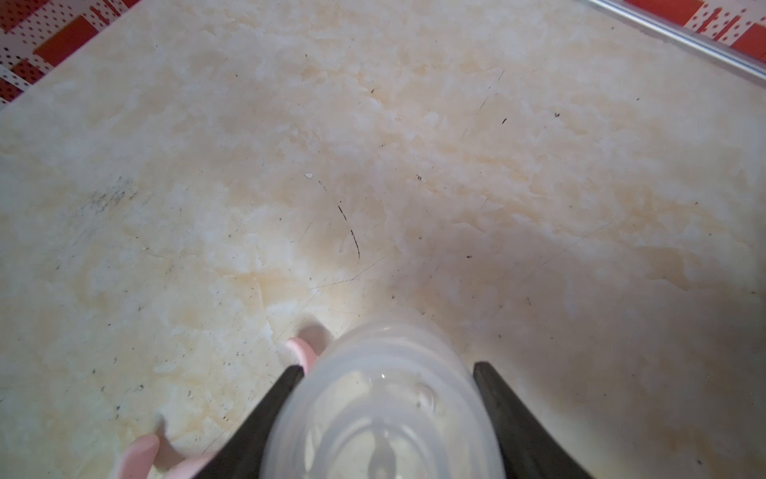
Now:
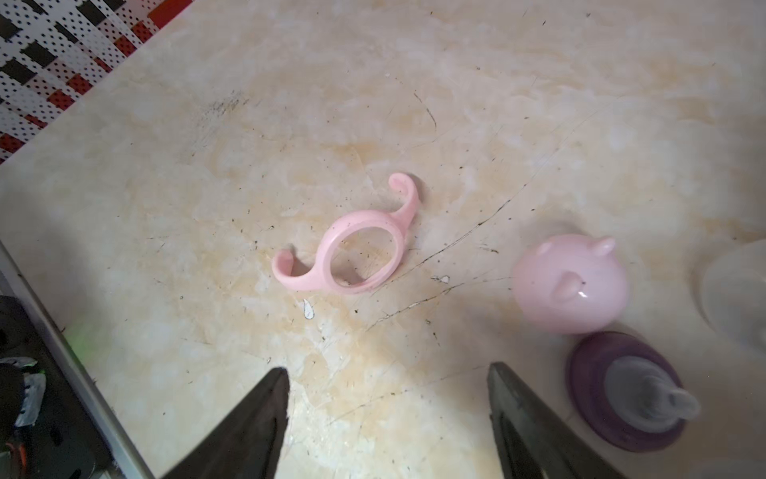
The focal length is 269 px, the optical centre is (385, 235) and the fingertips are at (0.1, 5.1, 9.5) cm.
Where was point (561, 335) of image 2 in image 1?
out of view
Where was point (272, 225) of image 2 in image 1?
[141, 384]
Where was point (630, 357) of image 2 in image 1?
out of view
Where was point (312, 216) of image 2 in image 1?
[193, 375]
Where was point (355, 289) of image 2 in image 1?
out of view
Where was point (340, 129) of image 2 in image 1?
[242, 249]
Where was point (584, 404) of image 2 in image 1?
out of view
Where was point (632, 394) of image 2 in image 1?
out of view
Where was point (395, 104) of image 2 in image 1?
[313, 219]
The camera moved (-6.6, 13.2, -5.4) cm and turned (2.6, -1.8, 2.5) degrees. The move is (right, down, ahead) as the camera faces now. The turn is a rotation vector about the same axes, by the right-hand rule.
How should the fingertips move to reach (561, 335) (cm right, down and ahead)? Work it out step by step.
Same point in image 1: out of view, so can't triangulate
Estimated depth ≈ 20.4 cm
Right of the camera ≈ 13.3 cm
Down from the camera ≈ 7.1 cm
Offset = (right, down, depth) − fingertips = (13.3, 7.1, 20.4) − (0.1, 5.1, 9.5) = (13.2, 2.0, 10.9) cm
Between the fingers? no
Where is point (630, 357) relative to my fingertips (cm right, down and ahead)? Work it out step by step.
Same point in image 1: out of view, so can't triangulate
Estimated depth ≈ 17.7 cm
Right of the camera ≈ 16.2 cm
Down from the camera ≈ 7.5 cm
Offset = (right, down, depth) − fingertips = (16.2, 7.5, 17.7) − (0.1, 5.1, 9.5) = (16.1, 2.4, 8.2) cm
Between the fingers? no
